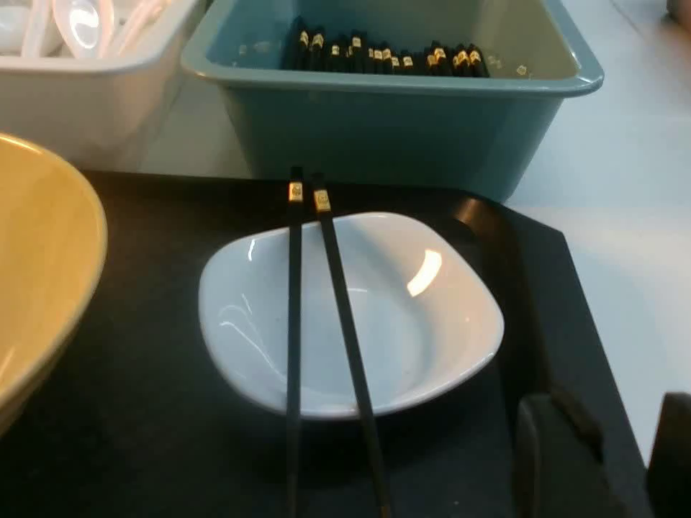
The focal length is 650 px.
Comparing how far point (79, 101) and point (569, 120) are from the camera, the farther is point (569, 120).
The depth of point (336, 435) is 27.8cm.
Point (523, 88) is at a depth of 34.7cm.
The distance of point (79, 101) from point (263, 134) is about 10.4cm.
The depth of point (409, 92) is 35.1cm.
